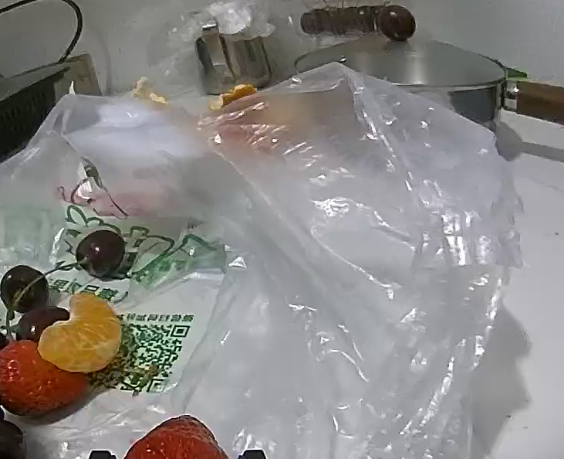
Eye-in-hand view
checking depth order, point (53, 340) or point (234, 277) nearer the camera?
Options: point (234, 277) | point (53, 340)
Answer: point (53, 340)
In three-dimensional space, how far apart are point (169, 181) and point (53, 340)?
Options: 6 cm | 10 cm
Answer: 10 cm
Is distance camera to point (363, 287) smaller than 9 cm?
Options: Yes | No
Answer: No
Measured from the camera, is point (377, 309) farther than point (169, 181)?
Options: No | Yes
Answer: No
Who's farther from the camera here, point (545, 157) or point (73, 171)?
Options: point (73, 171) | point (545, 157)
Answer: point (545, 157)
How far apart are point (545, 157) and point (234, 277) in real space, point to point?
Options: 19 cm | 29 cm
Answer: 29 cm
Point (73, 171) from point (377, 309), distance?
Options: 3 cm | 19 cm | 6 cm | 11 cm
Answer: 19 cm
